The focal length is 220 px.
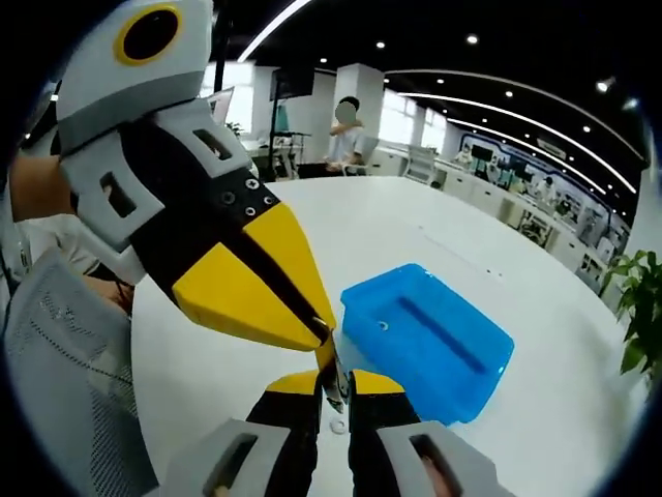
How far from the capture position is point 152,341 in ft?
0.57

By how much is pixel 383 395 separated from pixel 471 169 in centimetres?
501.4

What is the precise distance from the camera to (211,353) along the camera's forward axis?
184 millimetres

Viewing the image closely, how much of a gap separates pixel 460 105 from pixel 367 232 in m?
5.38

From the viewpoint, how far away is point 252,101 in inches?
116.85

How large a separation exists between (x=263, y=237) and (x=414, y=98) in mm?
5932

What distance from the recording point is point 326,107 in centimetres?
349.1

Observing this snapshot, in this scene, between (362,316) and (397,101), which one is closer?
(362,316)

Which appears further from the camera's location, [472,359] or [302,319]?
[472,359]

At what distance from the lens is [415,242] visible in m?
0.43

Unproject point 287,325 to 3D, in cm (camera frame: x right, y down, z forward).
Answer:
(-1.4, 1.8, 6.1)

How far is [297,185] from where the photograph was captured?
2.212 feet

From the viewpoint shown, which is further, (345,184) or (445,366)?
(345,184)

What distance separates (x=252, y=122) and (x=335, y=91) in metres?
1.59

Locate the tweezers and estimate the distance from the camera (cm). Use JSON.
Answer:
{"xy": [331, 361], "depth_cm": 8.4}

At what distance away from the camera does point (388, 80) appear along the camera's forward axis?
3223mm

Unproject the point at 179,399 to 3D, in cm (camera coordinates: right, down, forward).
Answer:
(-14.2, 12.5, 13.4)

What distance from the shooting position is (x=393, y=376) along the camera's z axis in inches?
6.87
